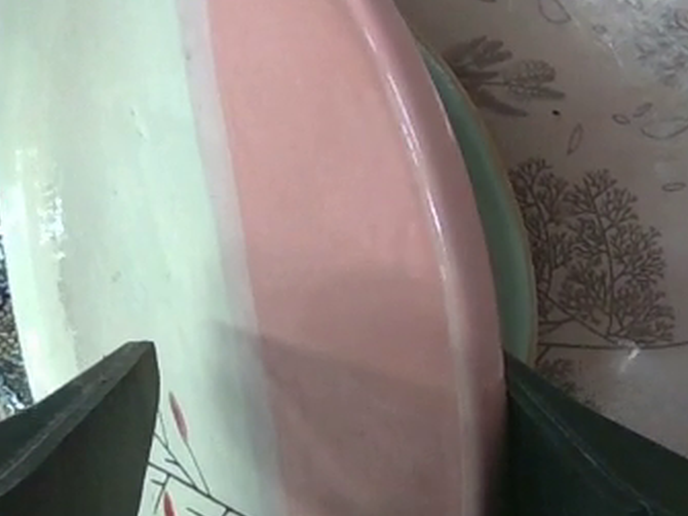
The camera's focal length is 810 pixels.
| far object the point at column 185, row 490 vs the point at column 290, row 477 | The point at column 185, row 490. |
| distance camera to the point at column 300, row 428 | 14.5 centimetres. |
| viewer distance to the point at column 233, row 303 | 15.6 centimetres. |
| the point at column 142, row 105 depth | 17.1 centimetres. |
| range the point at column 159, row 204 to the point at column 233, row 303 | 3.2 centimetres. |
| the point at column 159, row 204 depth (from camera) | 17.4 centimetres. |
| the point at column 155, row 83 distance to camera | 16.5 centimetres. |
